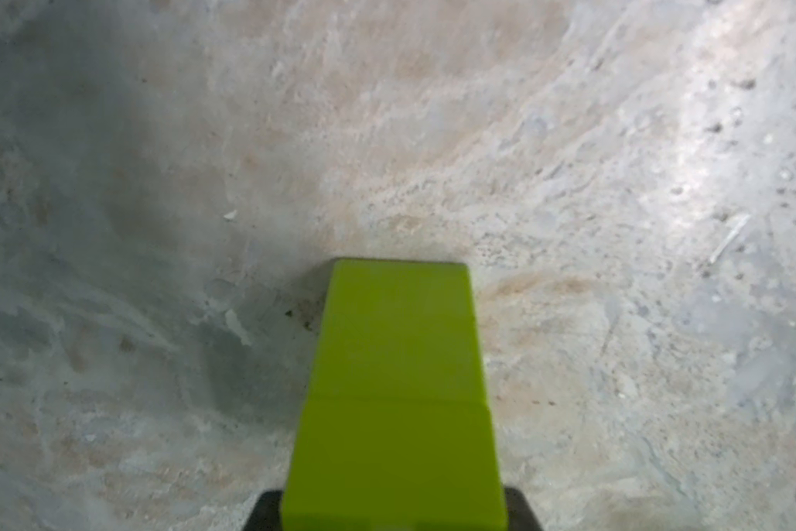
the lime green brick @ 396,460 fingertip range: 25 millimeters.
